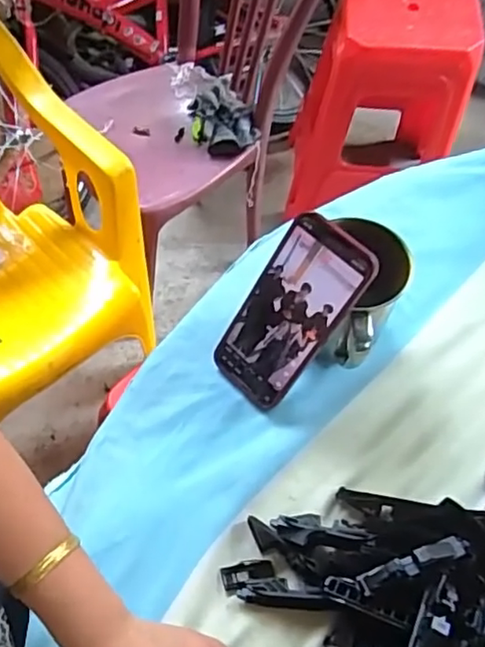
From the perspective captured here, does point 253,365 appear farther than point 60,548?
Yes

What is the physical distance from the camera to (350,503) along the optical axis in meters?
0.496

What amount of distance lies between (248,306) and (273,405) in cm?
9.0

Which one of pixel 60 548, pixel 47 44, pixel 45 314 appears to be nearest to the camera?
pixel 60 548

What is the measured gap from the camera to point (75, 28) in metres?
2.174

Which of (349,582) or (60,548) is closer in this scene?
(60,548)

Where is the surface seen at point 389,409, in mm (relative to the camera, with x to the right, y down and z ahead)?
(129, 80, 563)

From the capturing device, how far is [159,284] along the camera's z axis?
1721 mm

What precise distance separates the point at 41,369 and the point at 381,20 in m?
1.124

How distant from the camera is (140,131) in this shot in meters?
1.374

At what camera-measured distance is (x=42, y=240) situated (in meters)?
1.229

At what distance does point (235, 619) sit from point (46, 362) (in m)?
0.722

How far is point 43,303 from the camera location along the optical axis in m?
1.152

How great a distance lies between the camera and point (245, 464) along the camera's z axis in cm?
51.6

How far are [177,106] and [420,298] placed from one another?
0.929 meters

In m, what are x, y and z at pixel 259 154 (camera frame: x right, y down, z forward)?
(0.026, -0.365, 1.433)

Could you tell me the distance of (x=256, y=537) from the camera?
1.569 ft

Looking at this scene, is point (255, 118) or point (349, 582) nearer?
point (349, 582)

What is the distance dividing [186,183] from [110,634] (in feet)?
3.392

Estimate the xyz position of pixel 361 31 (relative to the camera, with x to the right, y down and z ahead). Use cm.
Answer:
(25.5, -65.2, 154.9)

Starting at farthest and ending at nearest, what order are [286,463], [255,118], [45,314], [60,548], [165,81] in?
[165,81] → [255,118] → [45,314] → [286,463] → [60,548]

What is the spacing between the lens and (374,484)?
520mm

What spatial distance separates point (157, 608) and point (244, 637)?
7.0cm
